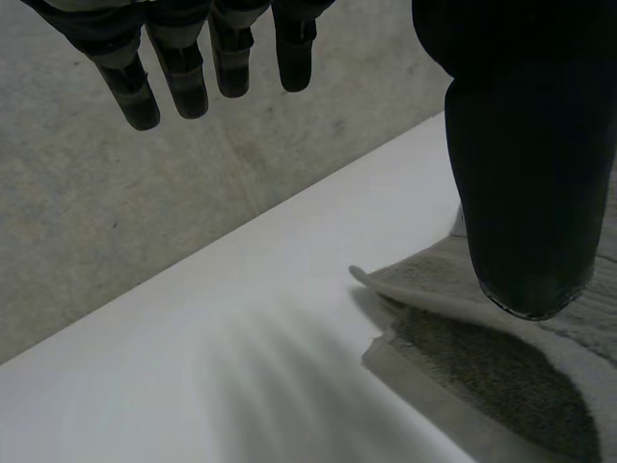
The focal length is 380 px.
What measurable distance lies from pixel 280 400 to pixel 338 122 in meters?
0.56

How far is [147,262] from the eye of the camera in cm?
60.5

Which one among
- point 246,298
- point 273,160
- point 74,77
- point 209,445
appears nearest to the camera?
point 209,445

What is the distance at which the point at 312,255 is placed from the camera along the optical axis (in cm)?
44.1

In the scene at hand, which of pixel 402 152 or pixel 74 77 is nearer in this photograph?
pixel 74 77

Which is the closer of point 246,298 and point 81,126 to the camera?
point 246,298

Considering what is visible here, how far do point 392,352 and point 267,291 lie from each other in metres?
0.18

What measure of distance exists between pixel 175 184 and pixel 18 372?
328mm

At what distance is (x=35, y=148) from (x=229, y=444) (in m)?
0.49

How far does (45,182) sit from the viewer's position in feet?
1.72

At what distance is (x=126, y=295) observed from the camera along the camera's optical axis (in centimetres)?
58.3

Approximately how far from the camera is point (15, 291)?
1.750 ft

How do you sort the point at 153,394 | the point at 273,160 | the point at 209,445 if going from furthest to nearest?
the point at 273,160
the point at 153,394
the point at 209,445

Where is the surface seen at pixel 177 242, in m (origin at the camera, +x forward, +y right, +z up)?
(0.621, -0.216, -0.013)

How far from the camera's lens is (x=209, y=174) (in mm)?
624

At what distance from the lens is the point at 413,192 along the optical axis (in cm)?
50.1

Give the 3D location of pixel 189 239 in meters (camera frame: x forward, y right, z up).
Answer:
(0.629, -0.199, -0.008)

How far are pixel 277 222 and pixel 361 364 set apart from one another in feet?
1.20

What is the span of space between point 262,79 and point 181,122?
15.4cm

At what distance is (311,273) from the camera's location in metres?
0.40

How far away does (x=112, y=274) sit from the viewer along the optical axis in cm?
58.6

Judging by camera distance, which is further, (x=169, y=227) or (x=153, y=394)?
(x=169, y=227)

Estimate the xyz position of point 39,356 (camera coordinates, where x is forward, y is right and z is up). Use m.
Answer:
(0.509, -0.367, -0.165)
